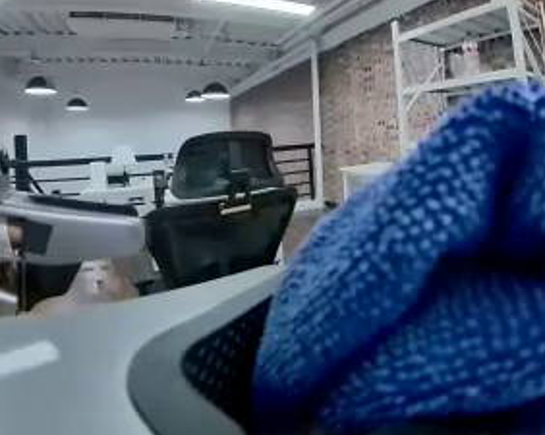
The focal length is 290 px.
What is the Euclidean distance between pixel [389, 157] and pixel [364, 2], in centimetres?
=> It's about 173.3 centimetres.
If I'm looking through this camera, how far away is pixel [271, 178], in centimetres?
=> Approximately 92.2 centimetres.
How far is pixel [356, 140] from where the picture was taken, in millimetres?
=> It's about 3337 millimetres away.
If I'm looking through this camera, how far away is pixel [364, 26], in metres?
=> Roughly 2.662 metres.
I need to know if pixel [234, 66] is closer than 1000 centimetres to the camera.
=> Yes
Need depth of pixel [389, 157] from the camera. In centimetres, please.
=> That's 292.4 centimetres.
